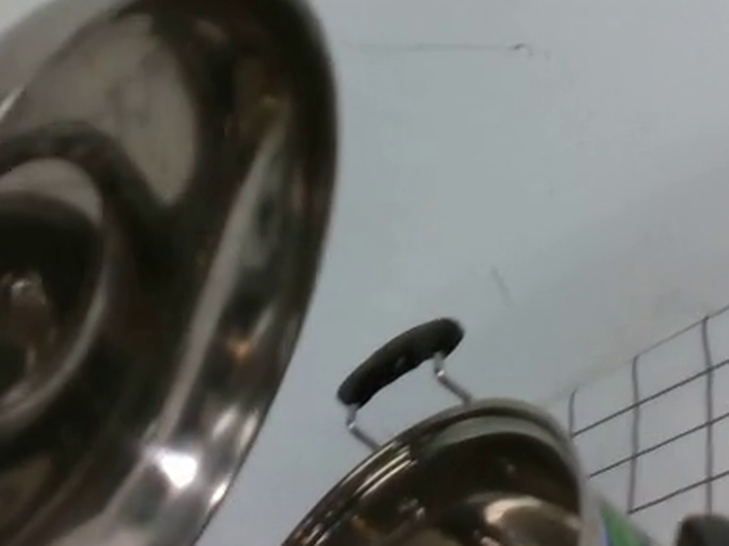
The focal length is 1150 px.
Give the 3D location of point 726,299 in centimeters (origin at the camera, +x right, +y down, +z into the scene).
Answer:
(20.2, 1.5, 65.1)

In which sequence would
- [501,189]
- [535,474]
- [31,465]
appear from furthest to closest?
[501,189] > [535,474] > [31,465]

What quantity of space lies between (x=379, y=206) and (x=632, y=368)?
18.8 cm

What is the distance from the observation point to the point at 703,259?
0.64 meters

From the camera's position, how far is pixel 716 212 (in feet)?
2.01

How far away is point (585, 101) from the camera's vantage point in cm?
57.9

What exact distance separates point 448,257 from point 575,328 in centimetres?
8.8

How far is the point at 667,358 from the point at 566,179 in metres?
0.14

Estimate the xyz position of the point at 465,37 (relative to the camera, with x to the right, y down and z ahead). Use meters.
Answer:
(0.049, -0.115, 0.567)

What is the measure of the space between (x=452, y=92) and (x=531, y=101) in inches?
1.59

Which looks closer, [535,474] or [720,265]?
[535,474]

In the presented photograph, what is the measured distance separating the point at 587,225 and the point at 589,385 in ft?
0.39

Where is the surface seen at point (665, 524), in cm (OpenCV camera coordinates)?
(15.2, 12.7, 58.7)

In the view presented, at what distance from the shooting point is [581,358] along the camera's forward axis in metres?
0.69

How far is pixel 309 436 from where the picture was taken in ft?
2.50

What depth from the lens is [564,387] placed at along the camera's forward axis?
0.70m

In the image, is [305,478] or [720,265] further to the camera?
[305,478]

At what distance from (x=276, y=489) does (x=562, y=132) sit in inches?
13.47

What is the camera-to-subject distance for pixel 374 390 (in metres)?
0.54

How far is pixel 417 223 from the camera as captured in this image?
0.64 meters

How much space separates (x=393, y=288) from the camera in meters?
0.68

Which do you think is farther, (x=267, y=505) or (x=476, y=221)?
(x=267, y=505)

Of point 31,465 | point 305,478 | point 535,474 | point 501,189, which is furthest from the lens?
point 305,478
